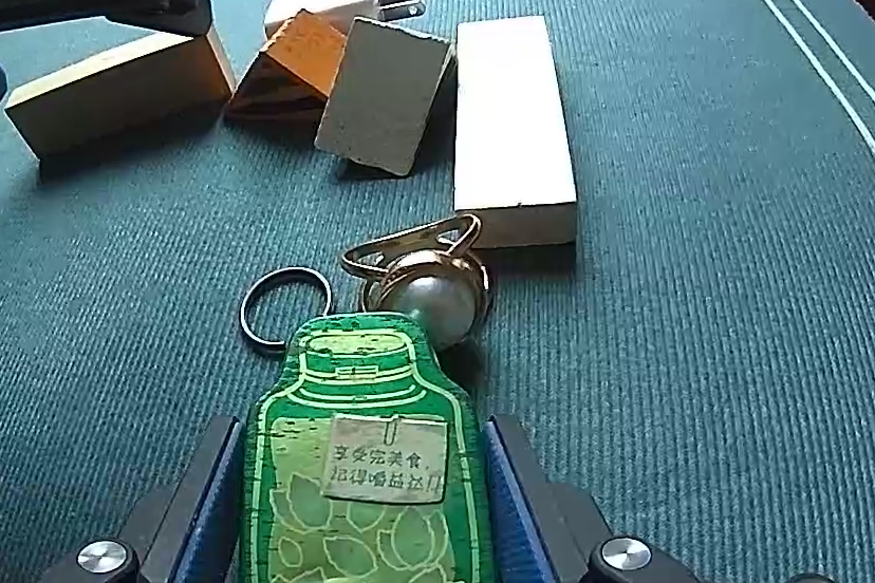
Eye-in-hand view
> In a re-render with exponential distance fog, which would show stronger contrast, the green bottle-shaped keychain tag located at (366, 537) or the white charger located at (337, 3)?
The green bottle-shaped keychain tag
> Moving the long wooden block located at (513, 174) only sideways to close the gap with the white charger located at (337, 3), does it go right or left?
Left
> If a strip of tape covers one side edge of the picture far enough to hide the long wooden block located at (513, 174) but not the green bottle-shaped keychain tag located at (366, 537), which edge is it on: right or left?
Right
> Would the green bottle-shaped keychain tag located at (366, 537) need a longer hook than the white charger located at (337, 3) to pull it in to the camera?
No
